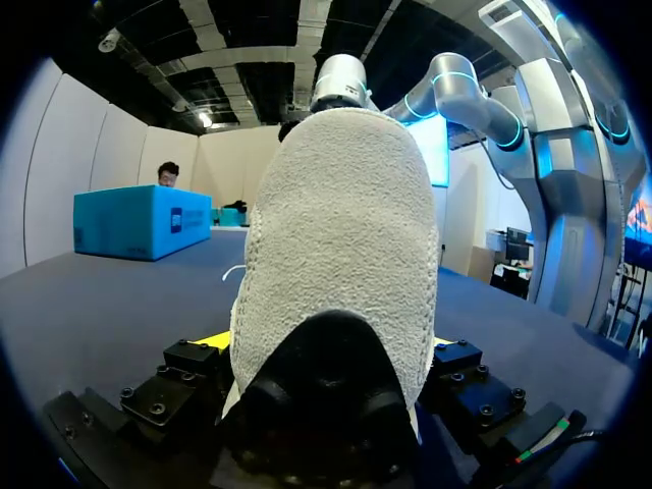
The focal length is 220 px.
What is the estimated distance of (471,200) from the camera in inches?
97.65

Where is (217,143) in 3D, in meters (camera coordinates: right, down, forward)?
(-1.356, -1.357, 2.262)

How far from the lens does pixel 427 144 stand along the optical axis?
144.9 cm

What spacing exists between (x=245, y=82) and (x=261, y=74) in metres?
0.367

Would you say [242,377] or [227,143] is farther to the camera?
[227,143]

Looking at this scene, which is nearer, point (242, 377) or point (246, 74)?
point (242, 377)

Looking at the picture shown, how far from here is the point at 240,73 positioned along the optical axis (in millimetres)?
2728

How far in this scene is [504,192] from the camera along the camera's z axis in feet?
6.771

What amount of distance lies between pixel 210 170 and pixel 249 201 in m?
0.713

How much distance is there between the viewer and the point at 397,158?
0.058 metres

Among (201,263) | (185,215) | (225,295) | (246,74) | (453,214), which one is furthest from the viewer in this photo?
(246,74)

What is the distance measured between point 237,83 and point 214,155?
6.997ft

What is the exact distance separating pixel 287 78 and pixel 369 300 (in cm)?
460.2

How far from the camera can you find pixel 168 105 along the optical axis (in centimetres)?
291.5

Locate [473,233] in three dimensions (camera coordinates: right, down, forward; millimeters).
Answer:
(2132, -227, 2547)

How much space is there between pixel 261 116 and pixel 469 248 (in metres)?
4.940

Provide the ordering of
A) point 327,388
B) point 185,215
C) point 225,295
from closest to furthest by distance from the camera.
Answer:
point 327,388
point 225,295
point 185,215

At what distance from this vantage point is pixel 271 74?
9.751ft

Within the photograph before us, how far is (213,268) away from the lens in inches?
12.74

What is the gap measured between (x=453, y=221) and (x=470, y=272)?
2.611ft

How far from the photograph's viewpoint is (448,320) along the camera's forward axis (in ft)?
0.655

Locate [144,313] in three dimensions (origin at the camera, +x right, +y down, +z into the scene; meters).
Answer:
(-0.171, 0.061, 0.145)

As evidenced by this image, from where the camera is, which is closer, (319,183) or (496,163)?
(319,183)
